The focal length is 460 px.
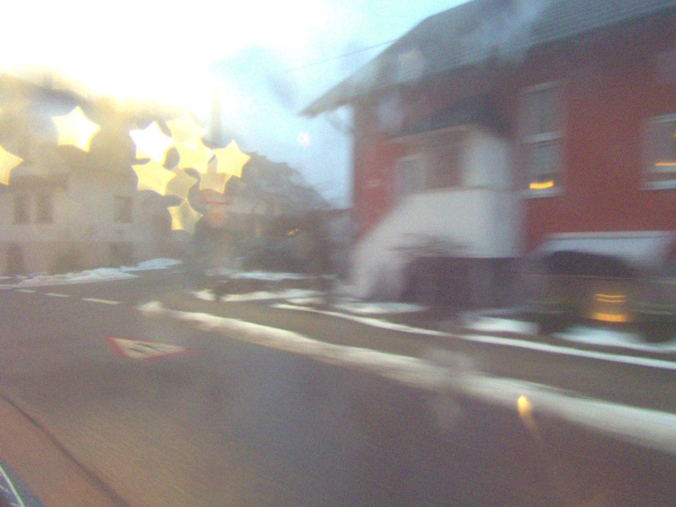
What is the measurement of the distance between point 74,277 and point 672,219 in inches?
800

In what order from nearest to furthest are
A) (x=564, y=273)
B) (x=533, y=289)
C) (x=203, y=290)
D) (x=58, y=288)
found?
(x=564, y=273) < (x=533, y=289) < (x=203, y=290) < (x=58, y=288)

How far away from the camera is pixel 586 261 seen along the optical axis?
8.39m

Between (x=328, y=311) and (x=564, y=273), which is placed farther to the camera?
(x=328, y=311)

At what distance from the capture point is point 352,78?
138 centimetres

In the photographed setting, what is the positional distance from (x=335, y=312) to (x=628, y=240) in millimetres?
5605

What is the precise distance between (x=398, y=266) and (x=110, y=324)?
5.91 metres

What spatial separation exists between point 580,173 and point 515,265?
218 cm

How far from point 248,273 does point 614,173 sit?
9.26m

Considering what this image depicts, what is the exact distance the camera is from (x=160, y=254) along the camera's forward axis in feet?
90.3

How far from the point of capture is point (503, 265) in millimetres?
9672

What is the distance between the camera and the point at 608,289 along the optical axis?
8.32 metres

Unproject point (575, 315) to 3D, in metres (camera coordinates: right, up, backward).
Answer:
(3.28, -0.83, -6.21)

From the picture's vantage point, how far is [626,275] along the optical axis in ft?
26.5

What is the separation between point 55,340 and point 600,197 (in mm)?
10028

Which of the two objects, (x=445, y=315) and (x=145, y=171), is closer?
(x=445, y=315)

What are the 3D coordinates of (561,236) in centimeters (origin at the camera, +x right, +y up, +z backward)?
(443, 32, -889)

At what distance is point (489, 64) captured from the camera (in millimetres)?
1321

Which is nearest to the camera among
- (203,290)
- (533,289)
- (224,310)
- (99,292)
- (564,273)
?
(564,273)

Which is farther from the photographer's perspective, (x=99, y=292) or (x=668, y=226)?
(x=99, y=292)

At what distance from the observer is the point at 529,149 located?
30.8 feet

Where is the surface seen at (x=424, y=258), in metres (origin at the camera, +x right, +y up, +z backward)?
(1.59, -0.09, -8.37)

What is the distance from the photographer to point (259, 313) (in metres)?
9.70
